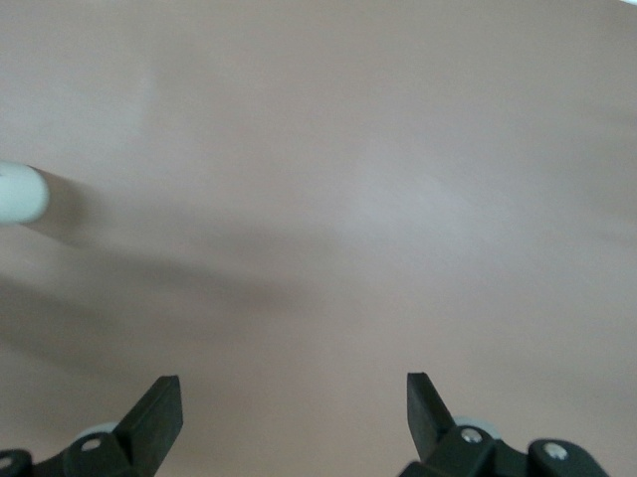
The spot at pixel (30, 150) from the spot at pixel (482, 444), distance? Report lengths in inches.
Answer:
23.5 in
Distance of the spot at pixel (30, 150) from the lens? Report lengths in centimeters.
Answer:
49.3 cm
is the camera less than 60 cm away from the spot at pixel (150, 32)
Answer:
Yes
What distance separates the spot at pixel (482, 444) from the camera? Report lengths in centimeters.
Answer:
10.0 cm
